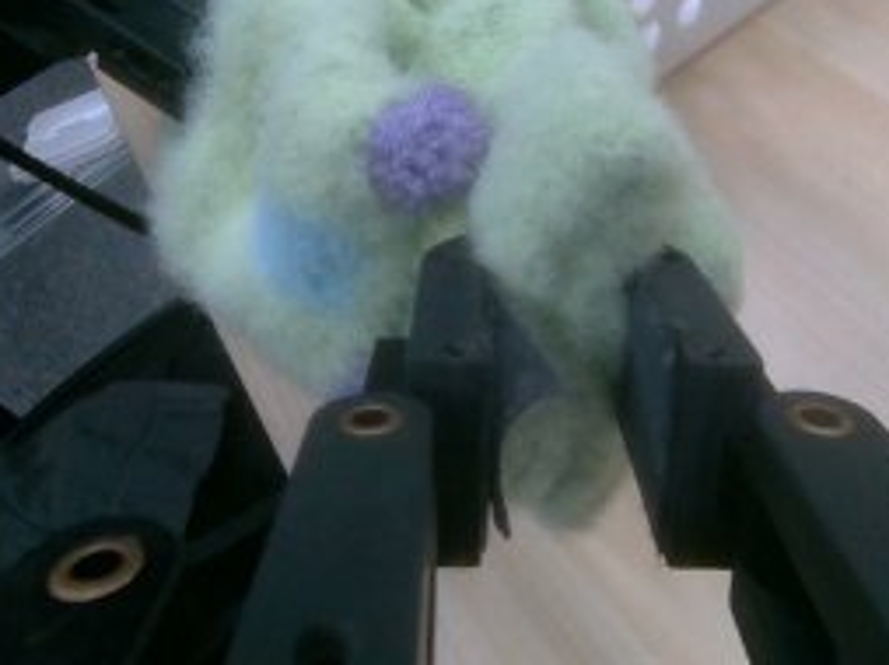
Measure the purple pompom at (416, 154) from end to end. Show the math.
True size ≈ 1.7 cm
Endpoints: (369, 180), (486, 117)
Apparent size = √((486 − 369)² + (180 − 117)²) = 133 px
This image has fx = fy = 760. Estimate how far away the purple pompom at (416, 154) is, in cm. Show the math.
Distance from the camera = focal length × true size ÷ apparent size = 760 × 1.7 ÷ 133 = 9.7 cm
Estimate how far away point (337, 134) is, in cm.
9.5
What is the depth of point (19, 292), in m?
1.209
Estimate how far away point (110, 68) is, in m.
0.142
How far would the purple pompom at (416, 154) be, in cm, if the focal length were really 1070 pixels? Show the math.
Distance from the camera = focal length × true size ÷ apparent size = 1070 × 1.7 ÷ 133 = 13.7 cm
